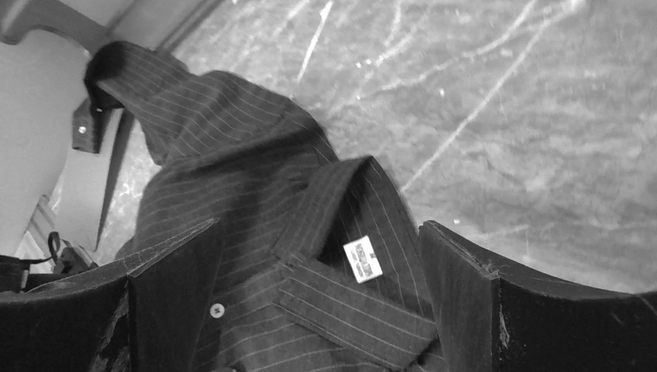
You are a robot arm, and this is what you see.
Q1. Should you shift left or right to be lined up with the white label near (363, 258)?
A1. right

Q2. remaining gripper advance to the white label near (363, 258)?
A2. 0.046 metres

